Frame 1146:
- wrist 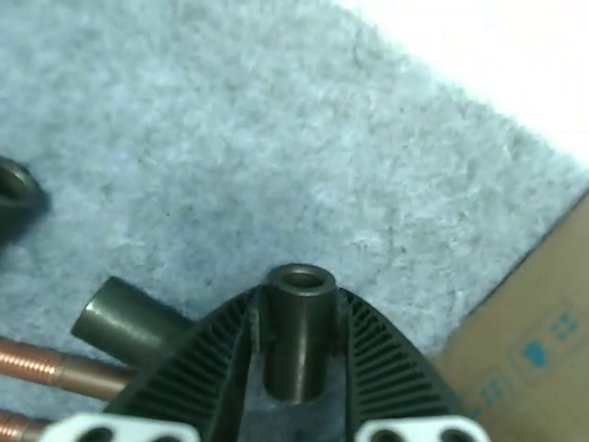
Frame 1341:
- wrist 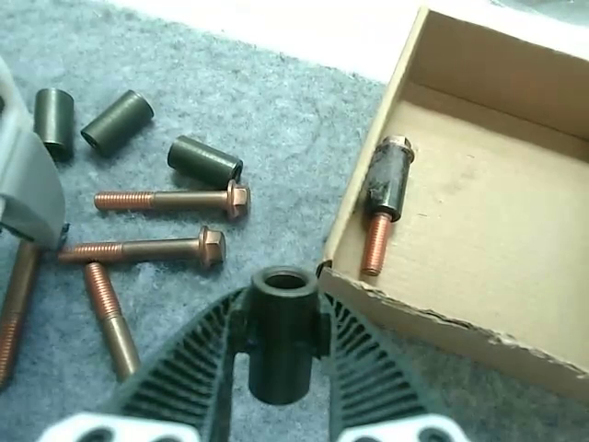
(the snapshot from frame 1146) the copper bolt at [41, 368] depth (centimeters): 12.0
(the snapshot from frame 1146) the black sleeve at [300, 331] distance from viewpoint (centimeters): 10.5
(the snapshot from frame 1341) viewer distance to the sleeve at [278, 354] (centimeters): 11.0
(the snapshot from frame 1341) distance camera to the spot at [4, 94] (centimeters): 12.3
